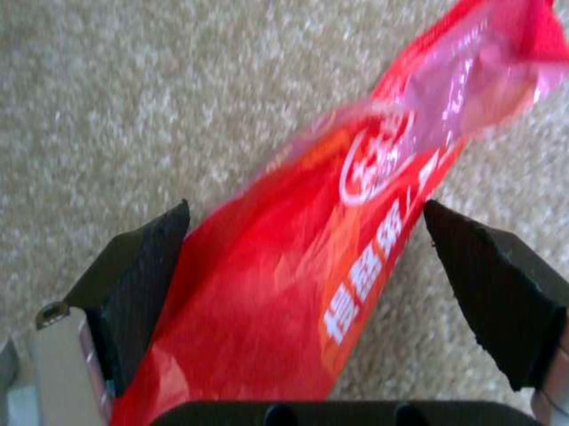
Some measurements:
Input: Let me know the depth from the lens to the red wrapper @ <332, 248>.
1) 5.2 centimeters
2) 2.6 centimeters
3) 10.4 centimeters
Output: 3
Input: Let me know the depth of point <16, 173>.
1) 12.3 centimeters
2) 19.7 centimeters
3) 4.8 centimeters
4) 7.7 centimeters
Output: 1
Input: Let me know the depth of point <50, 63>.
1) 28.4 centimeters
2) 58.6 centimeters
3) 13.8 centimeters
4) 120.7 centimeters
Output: 3
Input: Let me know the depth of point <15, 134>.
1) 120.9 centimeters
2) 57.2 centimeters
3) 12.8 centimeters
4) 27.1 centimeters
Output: 3
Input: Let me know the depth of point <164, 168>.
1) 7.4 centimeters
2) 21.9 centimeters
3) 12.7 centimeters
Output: 3
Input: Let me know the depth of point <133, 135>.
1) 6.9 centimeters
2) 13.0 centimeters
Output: 2
